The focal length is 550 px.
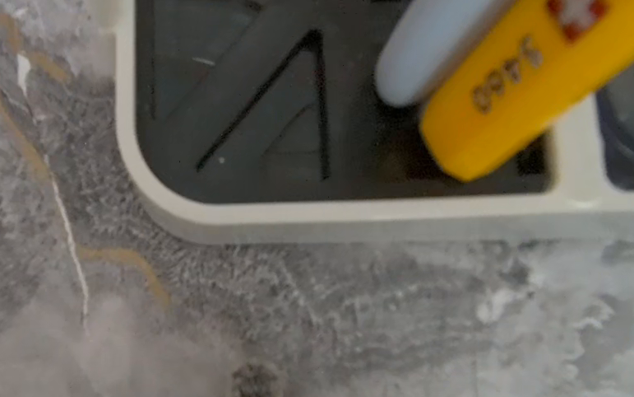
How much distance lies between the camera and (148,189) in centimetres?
8.6

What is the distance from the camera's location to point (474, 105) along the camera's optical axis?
3.41 inches

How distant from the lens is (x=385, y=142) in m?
0.099

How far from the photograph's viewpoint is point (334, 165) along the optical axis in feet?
0.317

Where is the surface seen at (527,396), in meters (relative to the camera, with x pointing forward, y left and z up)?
(0.108, -0.036, -0.034)

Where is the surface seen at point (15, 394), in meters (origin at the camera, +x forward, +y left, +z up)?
(0.089, 0.055, -0.034)

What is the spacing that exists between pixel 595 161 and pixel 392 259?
34 mm

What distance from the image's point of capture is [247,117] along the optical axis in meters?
0.096

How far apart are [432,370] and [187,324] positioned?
0.045m

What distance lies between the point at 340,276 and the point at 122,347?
4.2cm

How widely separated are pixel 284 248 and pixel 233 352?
2.1cm

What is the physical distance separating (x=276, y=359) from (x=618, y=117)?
66mm

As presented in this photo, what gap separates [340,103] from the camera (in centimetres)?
10.0

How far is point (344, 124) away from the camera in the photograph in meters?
0.099

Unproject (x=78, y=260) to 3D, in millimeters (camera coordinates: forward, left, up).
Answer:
(96, 45, -11)

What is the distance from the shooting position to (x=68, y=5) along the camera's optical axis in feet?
0.346

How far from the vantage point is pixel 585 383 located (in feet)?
0.361
